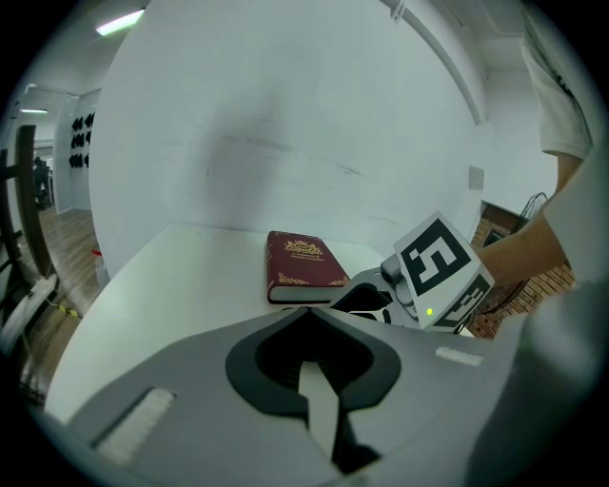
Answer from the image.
**Work out which of point (x=225, y=314) and point (x=304, y=141) is closer to the camera. Reply in plain English.**
Point (x=225, y=314), it seems.

**Determine the distance from point (x=304, y=141) to point (x=259, y=133). A rough figure will do. Reply in plain English.**
I'd say 0.14 m.

**When you look at this picture and think about how far things are from the camera, which would you say is nearer, point (x=276, y=263) or point (x=327, y=262)? Reply in plain English.**
Point (x=276, y=263) is the nearer one.

**For this image, determine the depth of point (x=422, y=174). A rough figure will do. Reply in plain English.**
I'd say 0.59 m.

**How far away from the viewer does point (x=244, y=194) sit? A rough figure will do. Reply in plain English.**
I'd estimate 0.41 m.

**What's the distance from my viewpoint to point (x=259, y=133)? A rough figure will do. Reply in plain English.**
0.34 m.

